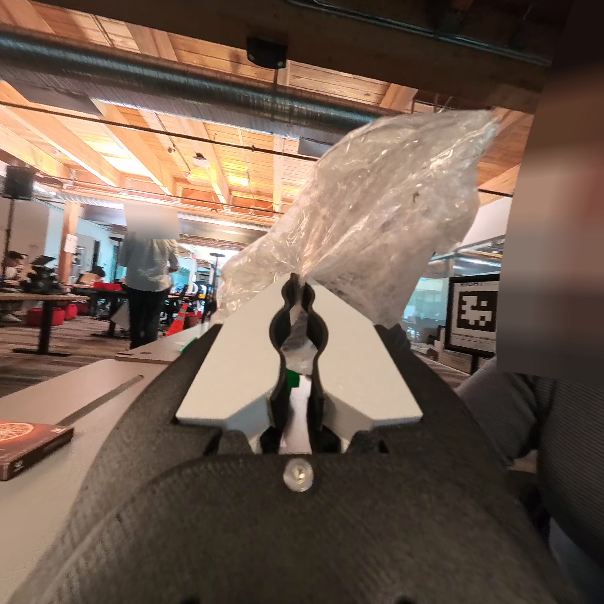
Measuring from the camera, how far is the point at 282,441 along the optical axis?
441 mm

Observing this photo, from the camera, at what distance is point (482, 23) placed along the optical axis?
78.54 inches

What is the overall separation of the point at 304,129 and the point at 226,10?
0.941 meters

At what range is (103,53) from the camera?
2076 mm

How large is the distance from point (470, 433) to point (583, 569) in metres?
0.421

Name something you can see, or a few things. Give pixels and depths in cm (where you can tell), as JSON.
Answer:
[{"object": "crumpled clear plastic bag", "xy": [376, 212]}, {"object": "person", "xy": [147, 277], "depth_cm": 237.6}, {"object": "grey table", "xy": [81, 399], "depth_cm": 50.9}, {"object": "brown box", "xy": [29, 444], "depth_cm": 32.6}]

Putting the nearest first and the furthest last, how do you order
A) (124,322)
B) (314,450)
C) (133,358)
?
(314,450), (133,358), (124,322)

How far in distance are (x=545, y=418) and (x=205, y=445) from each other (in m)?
0.423

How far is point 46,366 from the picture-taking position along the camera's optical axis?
2.520 metres

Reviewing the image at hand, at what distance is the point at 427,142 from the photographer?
13.7cm

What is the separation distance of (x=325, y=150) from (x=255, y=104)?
0.804m

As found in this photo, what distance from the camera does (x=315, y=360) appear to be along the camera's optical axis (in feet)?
0.265

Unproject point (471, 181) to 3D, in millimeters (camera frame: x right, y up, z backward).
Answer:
(95, 67, -142)

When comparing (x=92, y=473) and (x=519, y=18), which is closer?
(x=92, y=473)

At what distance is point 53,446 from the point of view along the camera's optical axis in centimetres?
34.7

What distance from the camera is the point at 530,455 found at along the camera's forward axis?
46.9 centimetres

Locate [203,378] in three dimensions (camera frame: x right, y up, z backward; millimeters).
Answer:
(-29, -22, -75)

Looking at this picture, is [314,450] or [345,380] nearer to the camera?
[345,380]
